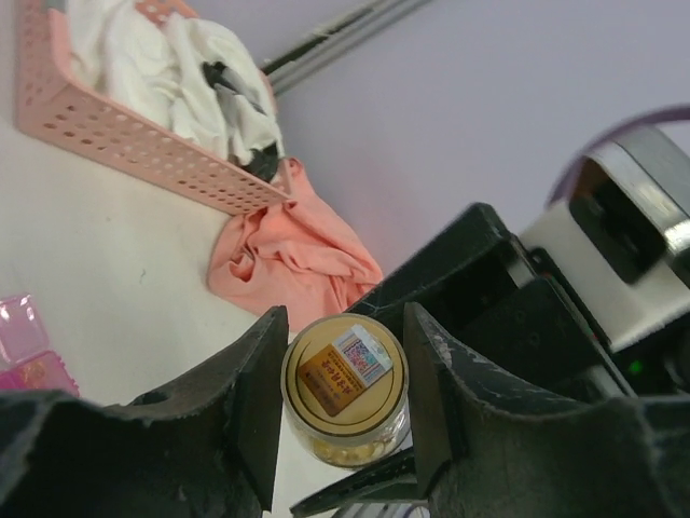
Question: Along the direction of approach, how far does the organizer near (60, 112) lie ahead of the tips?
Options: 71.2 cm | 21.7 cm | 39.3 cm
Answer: 21.7 cm

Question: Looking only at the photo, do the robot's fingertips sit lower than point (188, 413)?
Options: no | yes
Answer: no

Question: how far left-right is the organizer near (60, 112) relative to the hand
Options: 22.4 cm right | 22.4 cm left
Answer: 22.4 cm left

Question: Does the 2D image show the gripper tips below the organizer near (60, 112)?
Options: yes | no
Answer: yes

